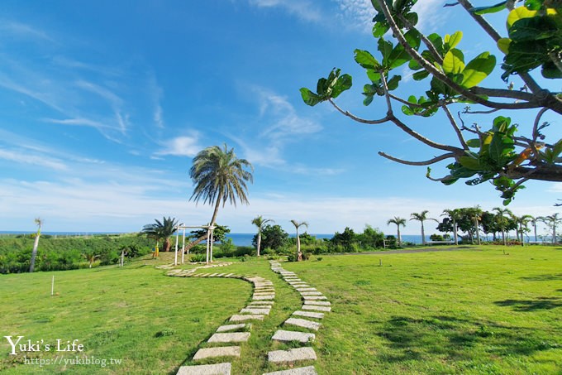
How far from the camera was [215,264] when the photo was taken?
15805 mm

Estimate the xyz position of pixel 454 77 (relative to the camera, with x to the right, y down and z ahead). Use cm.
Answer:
(95, -61, 137)

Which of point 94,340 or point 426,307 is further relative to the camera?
point 426,307

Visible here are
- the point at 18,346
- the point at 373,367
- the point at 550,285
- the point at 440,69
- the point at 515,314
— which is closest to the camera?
the point at 440,69

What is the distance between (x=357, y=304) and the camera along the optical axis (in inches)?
221

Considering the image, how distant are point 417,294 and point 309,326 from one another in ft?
12.5

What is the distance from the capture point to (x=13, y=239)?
24656 mm

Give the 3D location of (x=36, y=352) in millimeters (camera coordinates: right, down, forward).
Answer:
(-3574, 2407, 3629)

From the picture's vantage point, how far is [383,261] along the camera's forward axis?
591 inches

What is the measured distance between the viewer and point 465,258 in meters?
15.5

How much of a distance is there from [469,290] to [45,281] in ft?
55.1

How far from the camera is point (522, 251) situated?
2131cm

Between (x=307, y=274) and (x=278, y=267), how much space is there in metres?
2.93

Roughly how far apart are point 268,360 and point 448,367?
212 centimetres

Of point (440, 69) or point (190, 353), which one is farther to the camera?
point (190, 353)

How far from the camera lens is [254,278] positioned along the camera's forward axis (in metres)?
9.41

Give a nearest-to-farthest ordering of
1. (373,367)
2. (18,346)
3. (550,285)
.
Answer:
(373,367) → (18,346) → (550,285)

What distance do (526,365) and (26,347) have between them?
683 cm

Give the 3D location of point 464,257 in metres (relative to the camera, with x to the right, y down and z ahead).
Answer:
(11.95, 4.56, 16.11)

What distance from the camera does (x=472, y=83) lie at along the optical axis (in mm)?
1359

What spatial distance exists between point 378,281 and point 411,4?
8.50 meters

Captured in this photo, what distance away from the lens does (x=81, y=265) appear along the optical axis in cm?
1866

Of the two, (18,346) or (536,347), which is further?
(18,346)
